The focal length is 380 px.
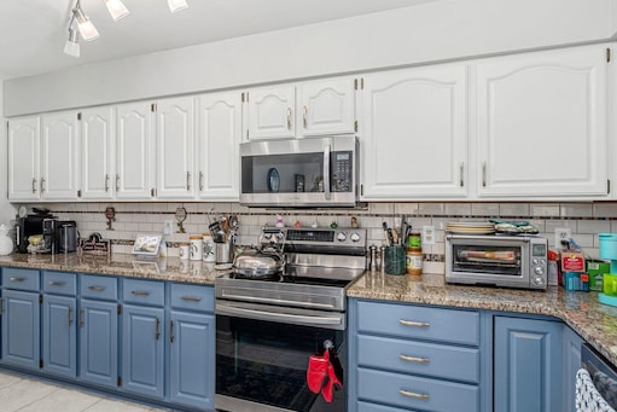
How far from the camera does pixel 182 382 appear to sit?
2.35 m

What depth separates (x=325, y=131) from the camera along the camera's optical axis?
2.39 metres

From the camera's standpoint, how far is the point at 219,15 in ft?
7.47

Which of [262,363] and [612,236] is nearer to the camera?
[612,236]

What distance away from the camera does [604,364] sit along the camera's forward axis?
1.33m

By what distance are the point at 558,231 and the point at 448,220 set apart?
1.98 feet

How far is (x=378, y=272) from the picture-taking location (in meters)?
2.48

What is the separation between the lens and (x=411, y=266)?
7.93 feet

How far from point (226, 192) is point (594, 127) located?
84.1 inches

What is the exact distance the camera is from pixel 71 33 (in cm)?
212

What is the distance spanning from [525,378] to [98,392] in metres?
2.70

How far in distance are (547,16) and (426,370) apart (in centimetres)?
187

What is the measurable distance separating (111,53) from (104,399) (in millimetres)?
2490

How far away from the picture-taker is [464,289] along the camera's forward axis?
2031 millimetres

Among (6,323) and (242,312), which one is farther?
(6,323)

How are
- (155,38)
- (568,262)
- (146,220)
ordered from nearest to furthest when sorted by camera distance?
(568,262) → (155,38) → (146,220)

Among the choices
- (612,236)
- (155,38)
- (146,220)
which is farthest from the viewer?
(146,220)

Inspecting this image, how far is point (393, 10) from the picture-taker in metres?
2.23

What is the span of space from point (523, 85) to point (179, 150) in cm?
222

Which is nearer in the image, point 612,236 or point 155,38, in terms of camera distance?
point 612,236

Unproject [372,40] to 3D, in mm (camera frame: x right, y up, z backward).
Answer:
(376, 977, -2271)

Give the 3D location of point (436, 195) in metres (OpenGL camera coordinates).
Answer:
(0.72, 0.06, -2.19)

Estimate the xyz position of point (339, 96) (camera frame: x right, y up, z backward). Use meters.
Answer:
(0.19, 0.68, -2.36)
